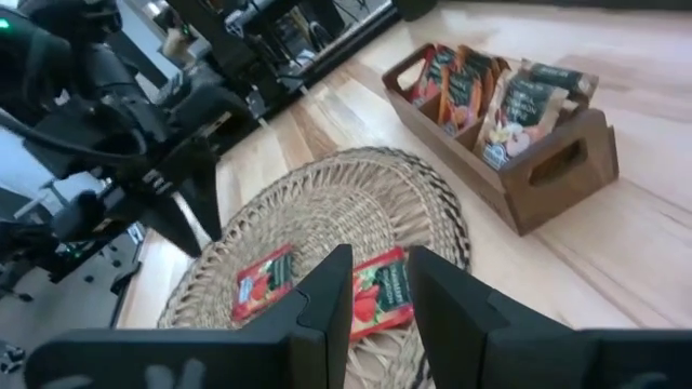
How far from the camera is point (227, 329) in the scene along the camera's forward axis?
340mm

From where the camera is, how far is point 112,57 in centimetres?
30.4

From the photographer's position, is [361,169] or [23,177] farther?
[23,177]

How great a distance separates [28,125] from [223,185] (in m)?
0.377

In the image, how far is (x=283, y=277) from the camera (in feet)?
1.113

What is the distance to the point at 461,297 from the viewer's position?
0.232ft

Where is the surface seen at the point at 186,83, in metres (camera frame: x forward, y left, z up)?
(1.138, 0.523, 0.366)

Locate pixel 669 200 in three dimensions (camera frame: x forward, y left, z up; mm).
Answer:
(211, -196, -3)

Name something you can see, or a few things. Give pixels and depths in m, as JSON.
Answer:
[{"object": "three-slot tray", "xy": [541, 152], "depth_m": 0.212}]

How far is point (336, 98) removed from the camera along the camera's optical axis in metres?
0.606

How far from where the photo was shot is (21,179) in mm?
2920

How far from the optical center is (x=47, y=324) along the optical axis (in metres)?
2.786

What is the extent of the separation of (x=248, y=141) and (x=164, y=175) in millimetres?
448

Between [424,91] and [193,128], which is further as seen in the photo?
[424,91]

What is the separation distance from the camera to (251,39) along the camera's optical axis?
0.660 m

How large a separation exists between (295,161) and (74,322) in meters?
2.954

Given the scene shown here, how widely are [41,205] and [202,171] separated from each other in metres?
3.599

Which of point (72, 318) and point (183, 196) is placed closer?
point (183, 196)
